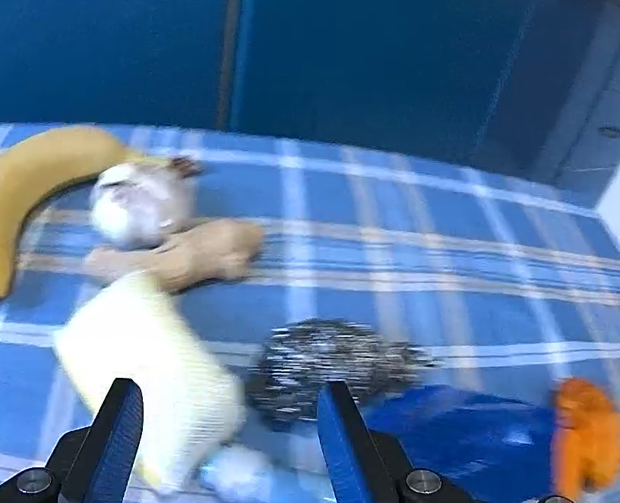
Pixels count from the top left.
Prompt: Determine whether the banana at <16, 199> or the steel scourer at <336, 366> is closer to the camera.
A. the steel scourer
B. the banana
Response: A

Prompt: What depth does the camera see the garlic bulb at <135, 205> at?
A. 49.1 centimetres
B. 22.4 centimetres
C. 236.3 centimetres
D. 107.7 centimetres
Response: B

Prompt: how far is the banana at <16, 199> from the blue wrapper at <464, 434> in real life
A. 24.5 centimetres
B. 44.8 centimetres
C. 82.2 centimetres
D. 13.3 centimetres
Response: A

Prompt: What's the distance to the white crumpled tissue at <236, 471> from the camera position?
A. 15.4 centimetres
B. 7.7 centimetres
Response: A

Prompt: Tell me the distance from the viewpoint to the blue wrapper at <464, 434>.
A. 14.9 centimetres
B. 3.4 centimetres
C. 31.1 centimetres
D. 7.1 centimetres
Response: A

